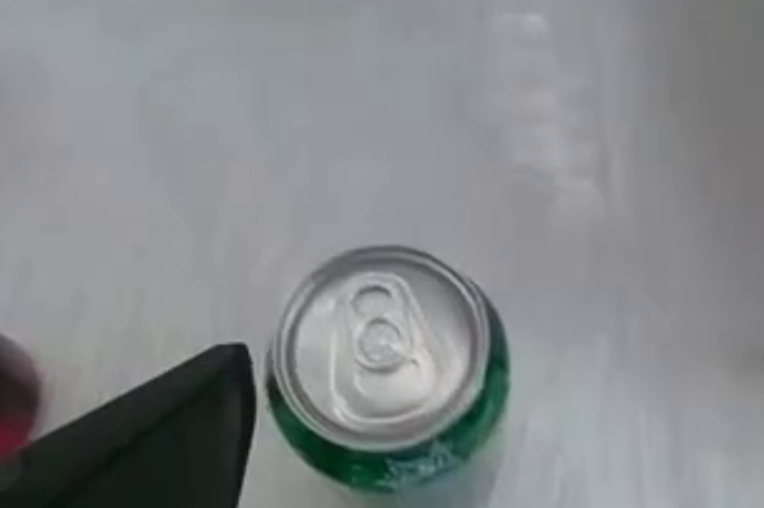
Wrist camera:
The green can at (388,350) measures 6.2 centimetres across.
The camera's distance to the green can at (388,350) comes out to 20.5 centimetres.
